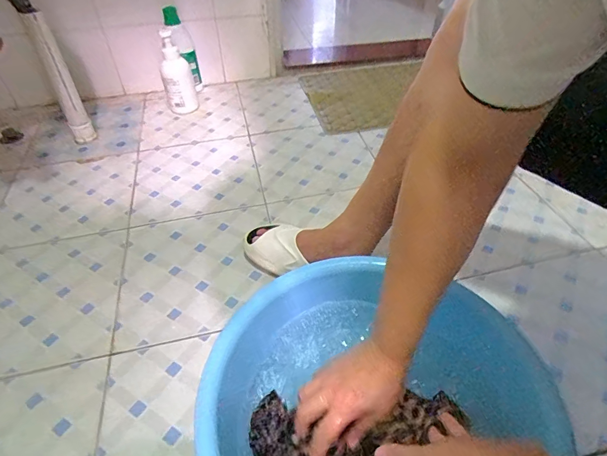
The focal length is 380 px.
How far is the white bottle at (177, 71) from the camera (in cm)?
109.8
